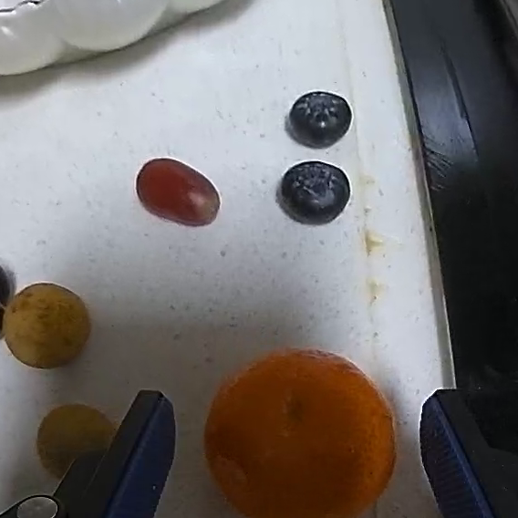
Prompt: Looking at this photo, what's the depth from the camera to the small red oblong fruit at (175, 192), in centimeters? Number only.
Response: 17.9

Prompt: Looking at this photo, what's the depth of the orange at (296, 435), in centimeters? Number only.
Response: 11.4

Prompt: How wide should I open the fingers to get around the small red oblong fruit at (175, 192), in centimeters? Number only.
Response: 1.9

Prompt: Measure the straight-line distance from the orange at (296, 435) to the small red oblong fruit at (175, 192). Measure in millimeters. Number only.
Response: 96

